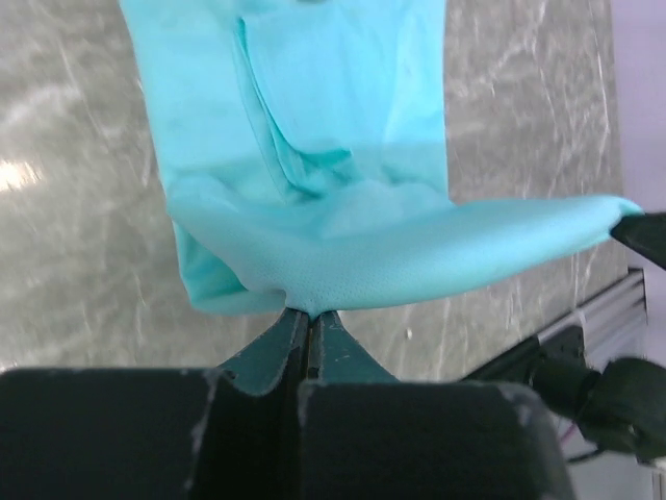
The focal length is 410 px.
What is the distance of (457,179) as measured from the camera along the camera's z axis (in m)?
0.40

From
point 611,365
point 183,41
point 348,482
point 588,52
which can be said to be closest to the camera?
point 348,482

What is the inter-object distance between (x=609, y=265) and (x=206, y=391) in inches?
26.32

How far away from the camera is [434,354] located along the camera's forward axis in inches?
15.74

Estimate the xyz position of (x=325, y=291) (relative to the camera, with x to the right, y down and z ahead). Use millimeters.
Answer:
(-2, 12, 133)

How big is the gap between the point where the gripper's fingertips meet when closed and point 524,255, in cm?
10.6

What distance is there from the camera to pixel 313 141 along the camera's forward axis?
31.1 cm

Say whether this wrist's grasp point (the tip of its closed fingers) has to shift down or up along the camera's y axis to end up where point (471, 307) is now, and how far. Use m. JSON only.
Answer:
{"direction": "down", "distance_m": 0.040}

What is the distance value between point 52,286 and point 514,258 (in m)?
0.25

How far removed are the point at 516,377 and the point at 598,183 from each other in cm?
28.8

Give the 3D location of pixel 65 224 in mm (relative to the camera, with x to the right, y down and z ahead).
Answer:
(-156, -17, 237)

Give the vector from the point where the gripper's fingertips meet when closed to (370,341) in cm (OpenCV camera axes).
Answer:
(4.1, 6.0, 20.9)

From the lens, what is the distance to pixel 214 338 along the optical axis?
28.7cm

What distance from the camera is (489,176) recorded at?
16.71 inches

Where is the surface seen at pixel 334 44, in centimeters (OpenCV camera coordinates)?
(0.2, -16.5, 32.0)

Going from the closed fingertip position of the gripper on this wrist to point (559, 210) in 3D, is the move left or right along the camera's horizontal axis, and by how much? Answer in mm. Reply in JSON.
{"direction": "right", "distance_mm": 128}

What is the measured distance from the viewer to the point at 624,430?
358mm

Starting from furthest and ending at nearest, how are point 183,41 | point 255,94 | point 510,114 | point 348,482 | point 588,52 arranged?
point 588,52 > point 510,114 > point 255,94 > point 183,41 > point 348,482

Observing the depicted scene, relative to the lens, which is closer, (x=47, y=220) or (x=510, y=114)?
(x=47, y=220)

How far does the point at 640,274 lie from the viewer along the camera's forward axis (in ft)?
2.03

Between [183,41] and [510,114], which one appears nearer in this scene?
[183,41]

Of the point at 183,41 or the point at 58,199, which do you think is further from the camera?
the point at 183,41

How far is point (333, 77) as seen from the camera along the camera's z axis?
0.32 m

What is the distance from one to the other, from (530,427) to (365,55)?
0.35m

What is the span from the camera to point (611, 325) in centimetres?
57.9

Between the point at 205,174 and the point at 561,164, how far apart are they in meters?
0.43

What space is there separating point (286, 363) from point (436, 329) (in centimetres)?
33.9
